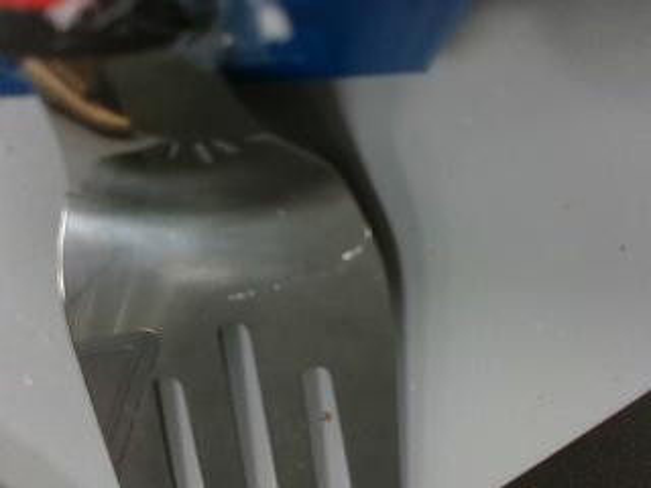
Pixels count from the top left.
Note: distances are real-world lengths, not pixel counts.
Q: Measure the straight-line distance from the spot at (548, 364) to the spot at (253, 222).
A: 4.7 centimetres
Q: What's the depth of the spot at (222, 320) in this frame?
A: 8.0 centimetres
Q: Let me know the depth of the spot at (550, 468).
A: 9.8 centimetres
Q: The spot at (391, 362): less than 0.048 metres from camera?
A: Nope
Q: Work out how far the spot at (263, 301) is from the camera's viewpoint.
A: 7.9 centimetres
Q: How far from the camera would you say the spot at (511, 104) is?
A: 7.4 centimetres
